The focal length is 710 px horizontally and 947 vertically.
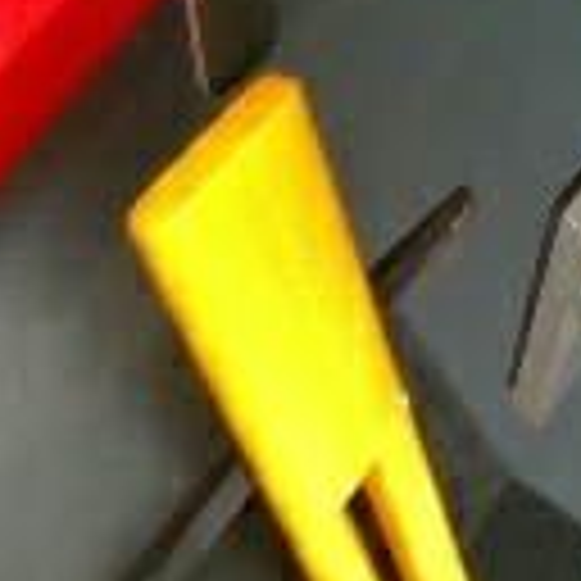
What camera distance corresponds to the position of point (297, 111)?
0.145 metres

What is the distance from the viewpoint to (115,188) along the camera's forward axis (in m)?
0.240

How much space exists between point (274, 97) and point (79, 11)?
0.291 feet

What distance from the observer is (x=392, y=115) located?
0.272m

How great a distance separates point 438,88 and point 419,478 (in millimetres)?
134

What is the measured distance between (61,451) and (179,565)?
0.245 ft

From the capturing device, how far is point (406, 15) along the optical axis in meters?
0.281

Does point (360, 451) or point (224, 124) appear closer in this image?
point (224, 124)

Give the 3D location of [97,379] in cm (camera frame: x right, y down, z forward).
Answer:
(-6.1, 2.1, 22.8)

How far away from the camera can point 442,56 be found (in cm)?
28.3

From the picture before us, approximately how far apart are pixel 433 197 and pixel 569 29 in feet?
0.308

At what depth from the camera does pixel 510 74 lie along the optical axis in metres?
0.290

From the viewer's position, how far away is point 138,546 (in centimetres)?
22.2

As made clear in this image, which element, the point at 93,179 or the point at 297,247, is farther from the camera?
the point at 93,179

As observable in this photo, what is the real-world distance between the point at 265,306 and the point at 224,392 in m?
0.017

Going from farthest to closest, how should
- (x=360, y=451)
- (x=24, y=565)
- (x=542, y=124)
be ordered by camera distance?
(x=542, y=124), (x=24, y=565), (x=360, y=451)

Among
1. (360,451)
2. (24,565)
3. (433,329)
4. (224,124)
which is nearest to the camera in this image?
(224,124)

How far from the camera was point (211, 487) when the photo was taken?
0.619ft

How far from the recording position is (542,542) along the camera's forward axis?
0.233 m

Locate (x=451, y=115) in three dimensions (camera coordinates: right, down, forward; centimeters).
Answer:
(6.4, -5.2, 27.9)

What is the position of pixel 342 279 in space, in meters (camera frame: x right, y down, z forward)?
(0.012, -0.002, 0.161)

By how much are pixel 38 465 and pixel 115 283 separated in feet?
0.160

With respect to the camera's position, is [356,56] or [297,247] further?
[356,56]
